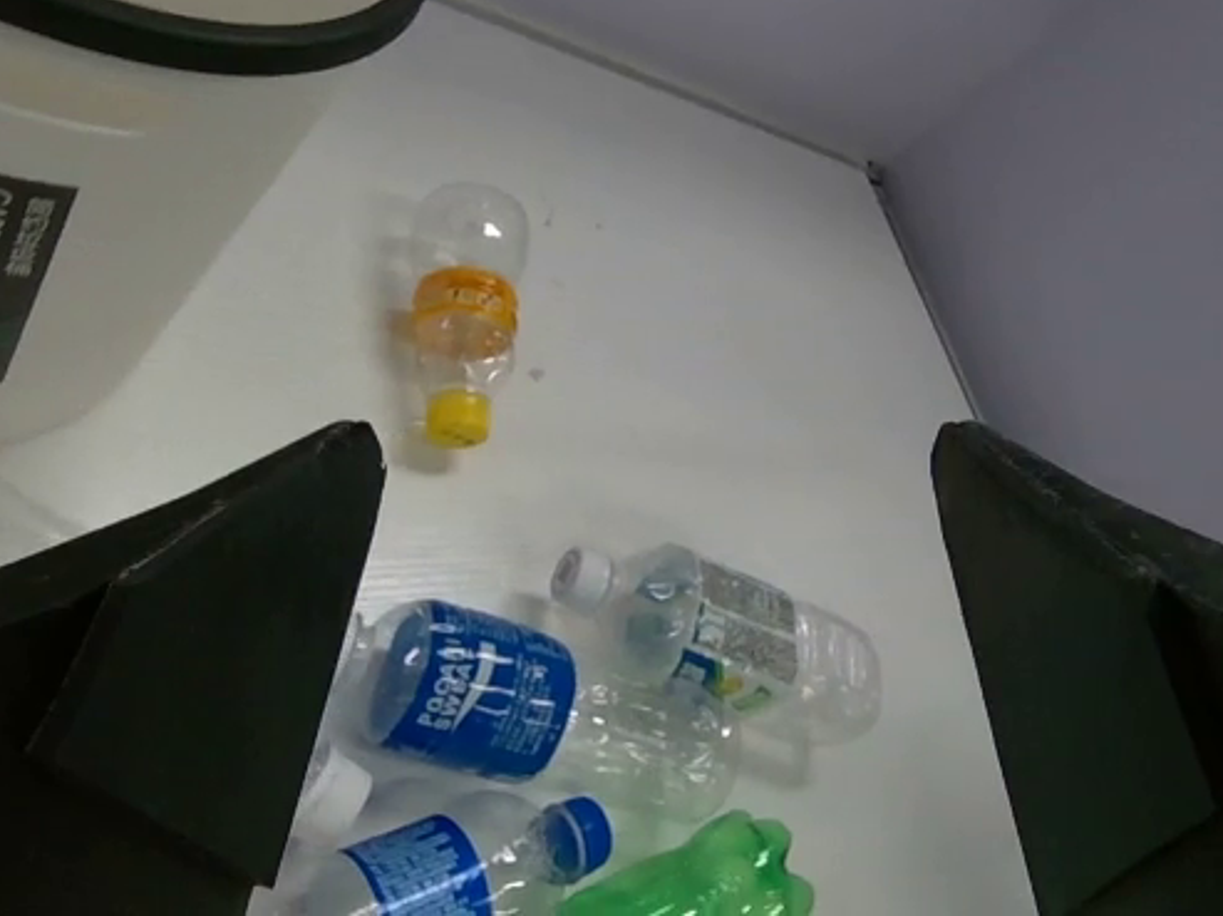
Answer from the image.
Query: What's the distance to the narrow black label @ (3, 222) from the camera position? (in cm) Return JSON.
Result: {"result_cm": 26.6}
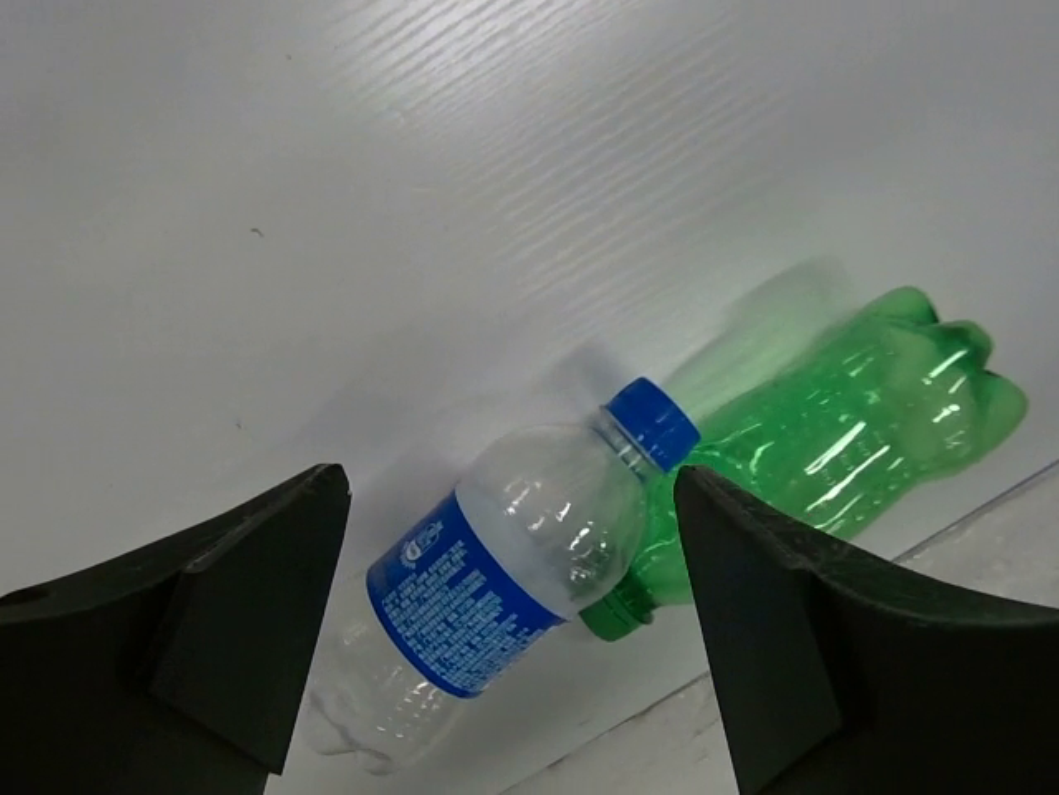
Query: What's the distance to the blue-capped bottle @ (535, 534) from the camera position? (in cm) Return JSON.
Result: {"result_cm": 20.0}
